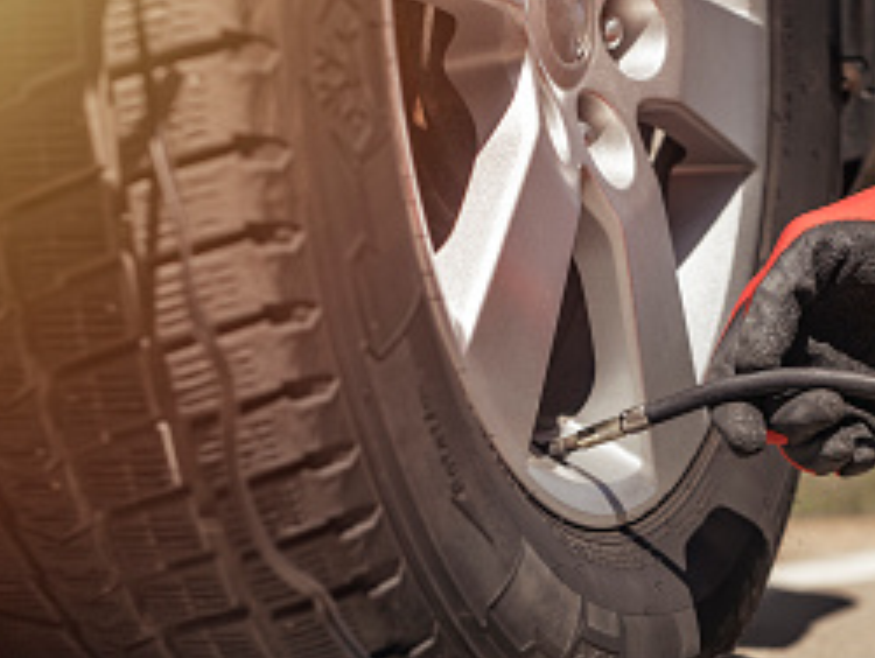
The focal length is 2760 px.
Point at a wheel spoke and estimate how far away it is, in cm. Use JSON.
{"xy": [512, 260], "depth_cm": 122.3}
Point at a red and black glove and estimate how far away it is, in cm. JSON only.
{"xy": [873, 299], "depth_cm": 126.8}
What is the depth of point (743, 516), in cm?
137.9
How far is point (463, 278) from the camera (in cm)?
120.1
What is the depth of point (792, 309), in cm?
124.4
